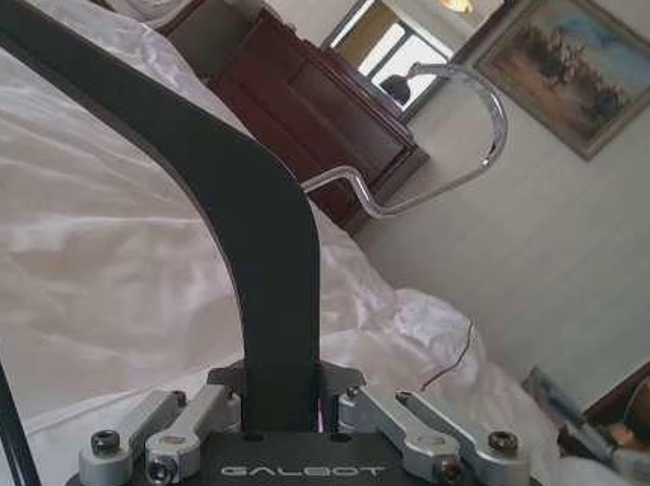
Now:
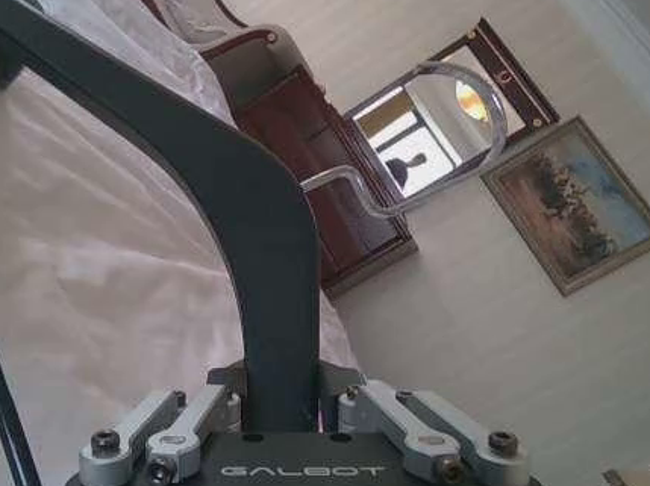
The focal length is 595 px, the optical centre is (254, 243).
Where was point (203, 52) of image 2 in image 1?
[164, 25]
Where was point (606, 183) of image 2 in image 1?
[603, 35]
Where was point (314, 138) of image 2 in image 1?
[297, 78]
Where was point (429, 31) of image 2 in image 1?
out of view
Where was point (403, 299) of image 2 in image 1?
[428, 208]
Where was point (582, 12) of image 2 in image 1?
out of view
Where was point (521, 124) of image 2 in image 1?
[500, 1]
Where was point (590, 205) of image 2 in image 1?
[591, 61]
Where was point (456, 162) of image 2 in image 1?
[444, 59]
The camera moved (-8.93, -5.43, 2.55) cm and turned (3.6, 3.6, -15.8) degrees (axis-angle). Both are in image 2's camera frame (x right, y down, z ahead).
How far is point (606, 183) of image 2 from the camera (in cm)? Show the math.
Match in image 1: (603, 35)
Lens distortion: small
Corrected for the turn = (603, 35) rotated by (-3.6, -3.6, 15.8) degrees = (586, 174)
Disparity in x = 586 - 606 = -20 px
Pixels from centre = 586 - 254 = 332 px
Depth = (focal length * move right - pixels from centre * move ahead) / disparity = (595 * (-8.93) - 332 * 2.55) / (-20) = (-5313.35 - 846.6) / (-20) = -6159.95 / (-20) = 308.0 cm
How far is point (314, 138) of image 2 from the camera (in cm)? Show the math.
Match in image 1: (297, 78)
Lens distortion: small
Corrected for the turn = (297, 78) rotated by (-3.6, -3.6, 15.8) degrees = (297, 130)
Disparity in x = 297 - 314 = -17 px
Pixels from centre = 297 - 254 = 43 px
Depth = (focal length * move right - pixels from centre * move ahead) / disparity = (595 * (-8.93) - 43 * 2.55) / (-17) = (-5313.35 - 109.65) / (-17) = -5423 / (-17) = 319.0 cm
